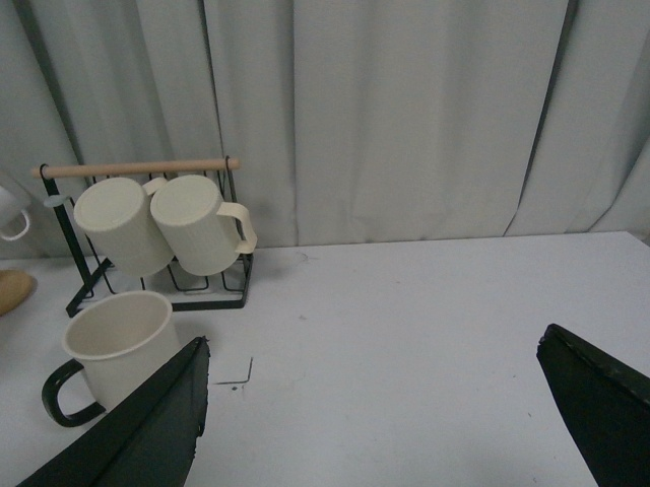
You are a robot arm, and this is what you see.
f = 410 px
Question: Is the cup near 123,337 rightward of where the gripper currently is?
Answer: no

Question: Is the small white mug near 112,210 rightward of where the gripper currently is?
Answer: no

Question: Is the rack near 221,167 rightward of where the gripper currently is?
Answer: no

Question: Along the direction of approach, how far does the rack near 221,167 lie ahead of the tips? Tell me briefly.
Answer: 15.8 inches or so.

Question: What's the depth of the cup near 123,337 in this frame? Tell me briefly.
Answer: Maybe 16.6 inches.

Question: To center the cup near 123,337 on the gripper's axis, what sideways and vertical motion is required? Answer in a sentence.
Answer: The in-plane displacement from the gripper axis to the cup near 123,337 amounts to 8.7 inches to the left and 8.7 inches down.

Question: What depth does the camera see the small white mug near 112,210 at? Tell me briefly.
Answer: 16.8 inches, roughly.

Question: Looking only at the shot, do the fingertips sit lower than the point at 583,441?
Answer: No.

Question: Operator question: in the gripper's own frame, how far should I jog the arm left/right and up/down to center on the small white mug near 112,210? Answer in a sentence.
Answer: Move the gripper 9.3 inches to the left and 4.3 inches down.

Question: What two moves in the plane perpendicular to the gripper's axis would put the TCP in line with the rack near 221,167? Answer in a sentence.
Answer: In the gripper's own frame, pointing the fingers straight at the rack near 221,167 calls for a shift of 5.4 inches to the left and 3.6 inches down.

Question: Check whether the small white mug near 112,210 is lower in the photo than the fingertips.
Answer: No.

